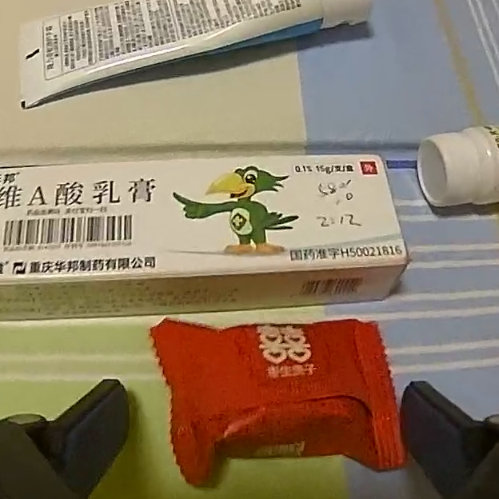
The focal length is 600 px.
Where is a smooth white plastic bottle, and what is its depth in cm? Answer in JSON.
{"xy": [490, 175], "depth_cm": 19.3}
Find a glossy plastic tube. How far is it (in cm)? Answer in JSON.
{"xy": [194, 31], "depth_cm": 21.3}
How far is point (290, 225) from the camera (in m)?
0.17
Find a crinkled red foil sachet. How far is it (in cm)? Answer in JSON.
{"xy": [282, 403], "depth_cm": 15.2}
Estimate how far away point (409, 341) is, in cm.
18.5
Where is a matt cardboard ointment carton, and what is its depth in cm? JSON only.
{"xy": [186, 239], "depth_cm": 16.7}
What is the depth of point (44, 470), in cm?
8.2
